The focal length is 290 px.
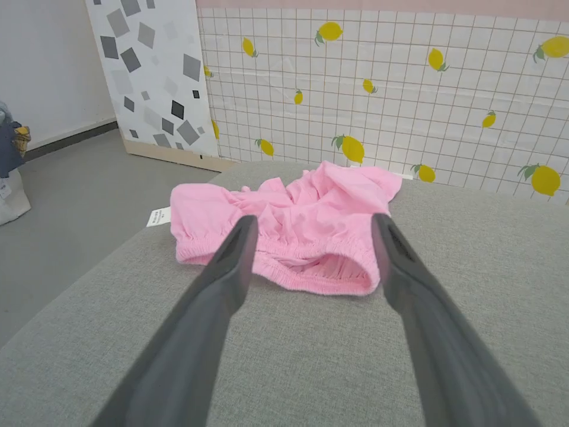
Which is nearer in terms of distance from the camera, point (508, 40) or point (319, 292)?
point (319, 292)

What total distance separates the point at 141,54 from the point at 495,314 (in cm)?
135.3

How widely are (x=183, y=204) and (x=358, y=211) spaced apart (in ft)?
0.626

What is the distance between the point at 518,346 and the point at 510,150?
79.5cm

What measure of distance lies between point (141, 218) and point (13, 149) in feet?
1.593

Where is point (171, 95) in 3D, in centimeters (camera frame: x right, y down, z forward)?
(-45.4, -47.9, 117.1)

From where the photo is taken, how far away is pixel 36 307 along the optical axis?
773mm

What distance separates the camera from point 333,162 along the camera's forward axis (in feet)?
3.350

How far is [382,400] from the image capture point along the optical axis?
19.8cm

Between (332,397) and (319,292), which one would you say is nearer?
(332,397)

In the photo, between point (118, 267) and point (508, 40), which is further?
point (508, 40)

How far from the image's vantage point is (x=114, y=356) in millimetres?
245

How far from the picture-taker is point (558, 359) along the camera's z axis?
0.668ft

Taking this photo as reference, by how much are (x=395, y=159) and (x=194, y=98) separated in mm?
797

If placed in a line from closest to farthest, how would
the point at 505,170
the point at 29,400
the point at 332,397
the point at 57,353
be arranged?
the point at 332,397, the point at 29,400, the point at 57,353, the point at 505,170

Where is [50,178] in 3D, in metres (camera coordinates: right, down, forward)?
(-1.071, -0.160, 1.358)

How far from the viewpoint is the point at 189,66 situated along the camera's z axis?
1.063 meters

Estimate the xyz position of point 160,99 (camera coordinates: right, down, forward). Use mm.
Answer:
(-512, -473, 1208)

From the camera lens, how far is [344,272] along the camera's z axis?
0.272 meters

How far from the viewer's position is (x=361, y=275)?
261 millimetres

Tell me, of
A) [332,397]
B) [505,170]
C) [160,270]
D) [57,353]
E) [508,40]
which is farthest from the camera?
[505,170]

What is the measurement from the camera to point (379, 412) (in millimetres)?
193

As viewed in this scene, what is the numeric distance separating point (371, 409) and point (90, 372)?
218 mm
